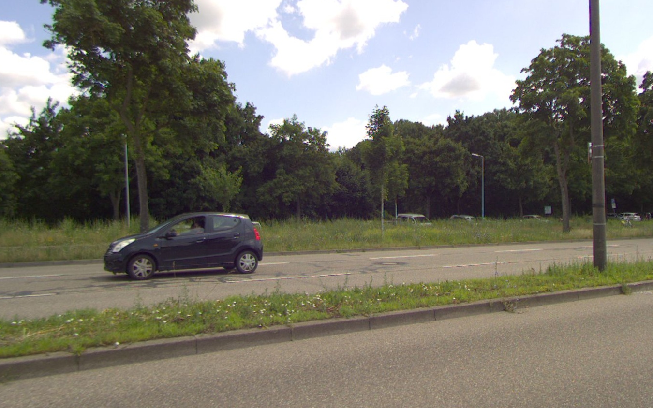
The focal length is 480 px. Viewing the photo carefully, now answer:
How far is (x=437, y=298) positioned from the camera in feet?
21.1

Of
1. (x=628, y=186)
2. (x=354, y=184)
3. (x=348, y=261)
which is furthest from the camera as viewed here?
(x=628, y=186)

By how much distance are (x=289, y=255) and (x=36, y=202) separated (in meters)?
33.4

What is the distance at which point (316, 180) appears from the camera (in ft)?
159

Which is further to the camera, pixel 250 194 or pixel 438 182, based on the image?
pixel 438 182

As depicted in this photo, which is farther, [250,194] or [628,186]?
[628,186]

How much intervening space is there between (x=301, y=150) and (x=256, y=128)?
227 inches

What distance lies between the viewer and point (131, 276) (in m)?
10.9

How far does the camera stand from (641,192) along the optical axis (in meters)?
70.7

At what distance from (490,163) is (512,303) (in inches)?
2039

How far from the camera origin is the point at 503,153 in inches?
2164

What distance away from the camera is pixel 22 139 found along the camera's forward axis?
121ft

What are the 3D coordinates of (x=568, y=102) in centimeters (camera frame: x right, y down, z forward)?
(1464, -591, 2822)

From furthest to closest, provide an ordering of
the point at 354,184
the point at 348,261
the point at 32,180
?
the point at 354,184, the point at 32,180, the point at 348,261

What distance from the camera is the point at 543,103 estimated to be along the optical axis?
30.1m

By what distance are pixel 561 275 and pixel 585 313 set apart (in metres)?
1.95

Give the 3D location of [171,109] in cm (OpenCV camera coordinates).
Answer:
(-597, -351, 1874)

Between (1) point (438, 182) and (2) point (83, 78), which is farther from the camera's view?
(1) point (438, 182)

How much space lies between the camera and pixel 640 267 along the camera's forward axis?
367 inches

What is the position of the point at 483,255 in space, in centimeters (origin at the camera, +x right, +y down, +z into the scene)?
(516, 160, 1538)

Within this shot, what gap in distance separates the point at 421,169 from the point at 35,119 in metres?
37.0

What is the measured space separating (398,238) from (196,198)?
20852mm

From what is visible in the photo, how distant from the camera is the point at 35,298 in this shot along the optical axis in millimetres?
8091
